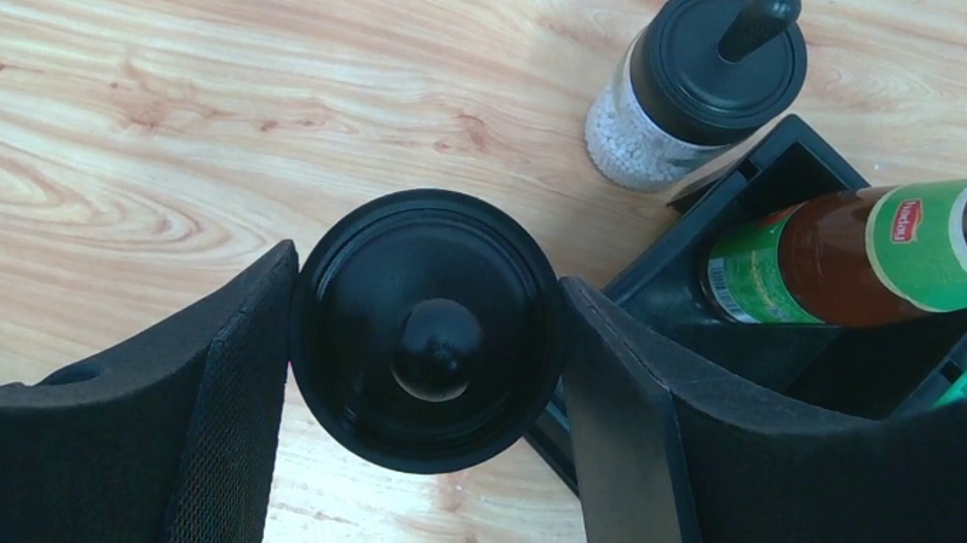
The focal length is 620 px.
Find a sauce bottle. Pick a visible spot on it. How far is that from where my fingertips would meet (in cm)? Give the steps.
Where the fingertips would meet: at (444, 283), depth ≈ 14.9 cm
Sauce bottle: at (875, 257), depth ≈ 19.7 cm
Forward = object depth - fingertip depth = 19.7 - 14.9 = 4.8 cm
Right of the fingertips ≈ 13.9 cm
Down from the fingertips ≈ -0.2 cm
Straight-line distance = √(forward² + right² + down²) = √(4.8² + 13.9² + (-0.2)²) = 14.7 cm
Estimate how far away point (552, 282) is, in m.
0.13
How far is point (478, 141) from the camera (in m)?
0.34
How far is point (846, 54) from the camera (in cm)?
35.2
